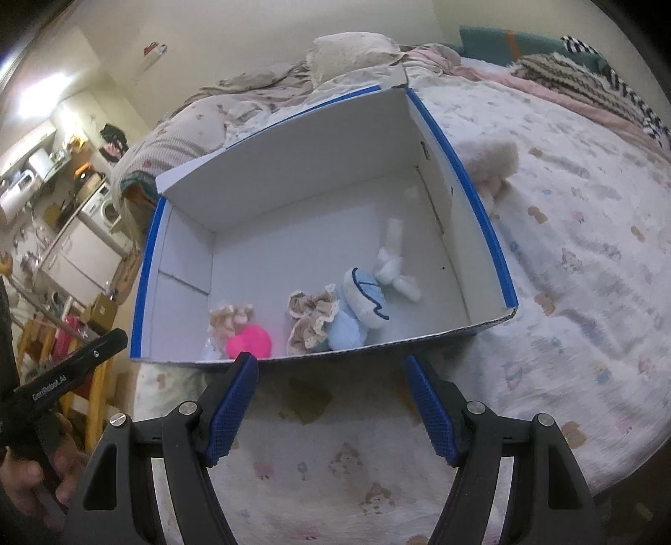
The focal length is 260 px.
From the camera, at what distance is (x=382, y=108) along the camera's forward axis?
0.214 meters

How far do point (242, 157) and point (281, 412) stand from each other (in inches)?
11.20

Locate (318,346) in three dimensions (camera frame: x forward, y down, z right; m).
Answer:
(0.201, 0.044, -0.012)

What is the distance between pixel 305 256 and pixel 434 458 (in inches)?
10.09

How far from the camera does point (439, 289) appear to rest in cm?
24.2

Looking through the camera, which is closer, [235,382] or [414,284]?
[235,382]

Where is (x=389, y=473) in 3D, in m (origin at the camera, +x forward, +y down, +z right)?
(0.171, 0.151, 0.046)

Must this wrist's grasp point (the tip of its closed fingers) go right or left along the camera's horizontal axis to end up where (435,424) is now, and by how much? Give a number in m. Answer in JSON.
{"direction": "right", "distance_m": 0.034}

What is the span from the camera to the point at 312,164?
0.932 feet

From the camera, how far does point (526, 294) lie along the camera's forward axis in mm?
209

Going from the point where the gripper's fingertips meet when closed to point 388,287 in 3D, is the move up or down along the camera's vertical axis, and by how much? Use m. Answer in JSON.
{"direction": "up", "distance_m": 0.040}

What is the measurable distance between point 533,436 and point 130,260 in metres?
2.973

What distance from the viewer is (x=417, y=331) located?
0.773ft

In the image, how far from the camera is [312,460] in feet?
0.655

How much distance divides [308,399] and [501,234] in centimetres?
28.1

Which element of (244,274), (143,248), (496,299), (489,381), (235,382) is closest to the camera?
(235,382)

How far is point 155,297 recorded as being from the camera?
253mm

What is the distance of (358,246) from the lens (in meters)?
0.288

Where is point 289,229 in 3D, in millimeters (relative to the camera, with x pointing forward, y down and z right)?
(332, -82, -59)

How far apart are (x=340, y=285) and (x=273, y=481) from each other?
0.218 meters

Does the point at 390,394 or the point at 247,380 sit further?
the point at 390,394

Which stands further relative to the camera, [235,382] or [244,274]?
[244,274]

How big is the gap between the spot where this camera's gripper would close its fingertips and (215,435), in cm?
7.5

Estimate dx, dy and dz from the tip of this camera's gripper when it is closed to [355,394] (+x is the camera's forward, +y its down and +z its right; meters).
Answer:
(0.095, 0.059, 0.019)

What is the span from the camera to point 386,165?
292 millimetres

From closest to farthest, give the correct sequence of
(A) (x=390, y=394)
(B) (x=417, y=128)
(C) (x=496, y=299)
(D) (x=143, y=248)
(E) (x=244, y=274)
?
(C) (x=496, y=299)
(A) (x=390, y=394)
(B) (x=417, y=128)
(E) (x=244, y=274)
(D) (x=143, y=248)

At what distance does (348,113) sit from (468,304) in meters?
0.225
